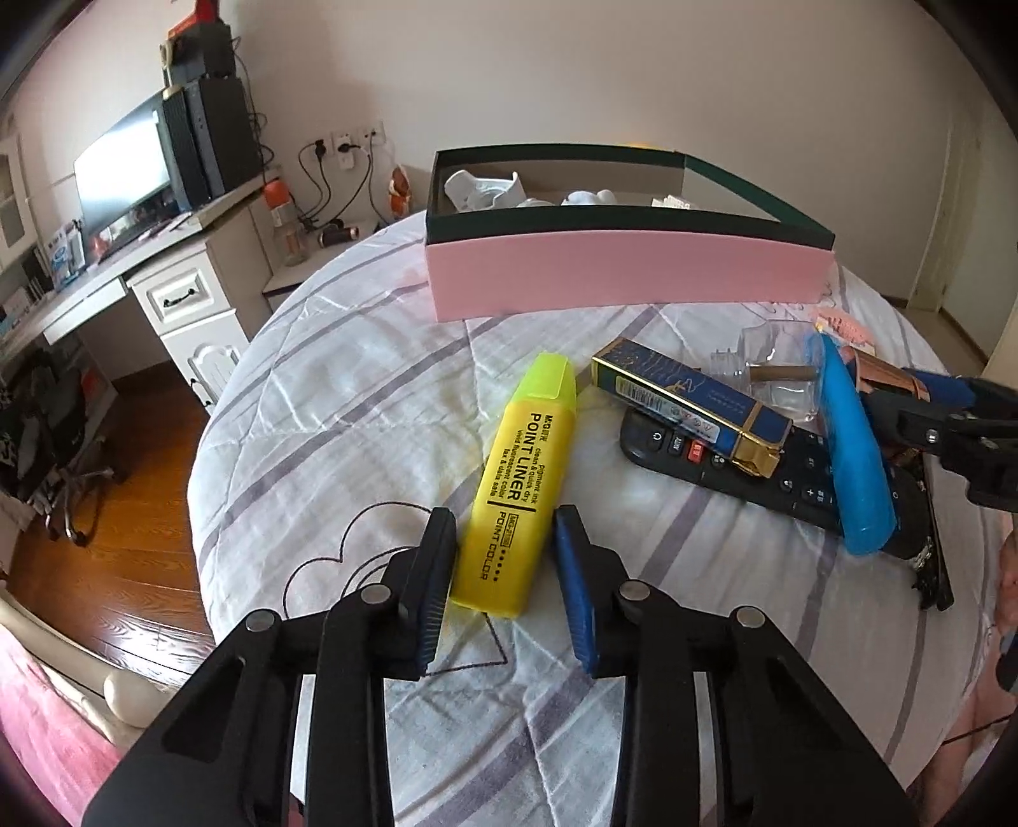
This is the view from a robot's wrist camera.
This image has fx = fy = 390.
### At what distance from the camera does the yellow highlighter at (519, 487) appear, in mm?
115 millimeters

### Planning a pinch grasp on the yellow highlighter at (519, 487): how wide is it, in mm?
24 millimeters

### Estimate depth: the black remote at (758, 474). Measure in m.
0.112 meters

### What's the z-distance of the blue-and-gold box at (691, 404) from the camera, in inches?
4.8 inches

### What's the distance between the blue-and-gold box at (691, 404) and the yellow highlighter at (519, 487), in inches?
2.5 inches

